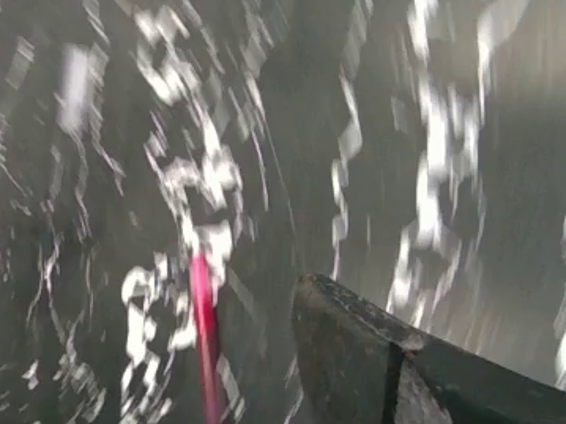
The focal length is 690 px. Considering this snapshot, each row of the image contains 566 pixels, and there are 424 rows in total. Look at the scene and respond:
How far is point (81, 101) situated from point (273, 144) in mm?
113

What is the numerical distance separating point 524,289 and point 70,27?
0.256 metres

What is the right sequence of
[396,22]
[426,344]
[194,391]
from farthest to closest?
[194,391] > [396,22] > [426,344]

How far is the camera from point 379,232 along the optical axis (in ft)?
1.054

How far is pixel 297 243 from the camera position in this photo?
334 millimetres

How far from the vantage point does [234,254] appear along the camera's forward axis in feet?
1.131

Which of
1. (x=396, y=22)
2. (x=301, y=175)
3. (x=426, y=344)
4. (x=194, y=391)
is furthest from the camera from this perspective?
(x=194, y=391)

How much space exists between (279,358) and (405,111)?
131 mm

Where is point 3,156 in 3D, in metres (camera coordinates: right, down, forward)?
(-0.166, -0.033, 0.386)

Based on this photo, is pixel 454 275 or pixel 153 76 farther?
pixel 153 76

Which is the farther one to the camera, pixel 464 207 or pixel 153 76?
pixel 153 76

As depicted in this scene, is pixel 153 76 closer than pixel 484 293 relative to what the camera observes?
No

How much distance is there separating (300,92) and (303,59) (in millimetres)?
15

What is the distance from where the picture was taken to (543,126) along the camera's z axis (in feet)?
0.971

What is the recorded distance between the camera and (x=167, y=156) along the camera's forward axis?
35.1 cm

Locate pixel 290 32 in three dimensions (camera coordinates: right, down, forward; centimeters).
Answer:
(0.2, -8.3, 32.3)

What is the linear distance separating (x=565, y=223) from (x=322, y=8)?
13.4cm

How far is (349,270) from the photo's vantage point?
328mm

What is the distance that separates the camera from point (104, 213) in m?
0.367

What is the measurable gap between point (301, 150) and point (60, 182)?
0.465 ft

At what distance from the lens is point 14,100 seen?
37.8cm

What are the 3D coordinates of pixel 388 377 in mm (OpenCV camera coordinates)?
(14, 23, 101)

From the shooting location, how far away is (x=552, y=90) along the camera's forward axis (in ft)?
0.963
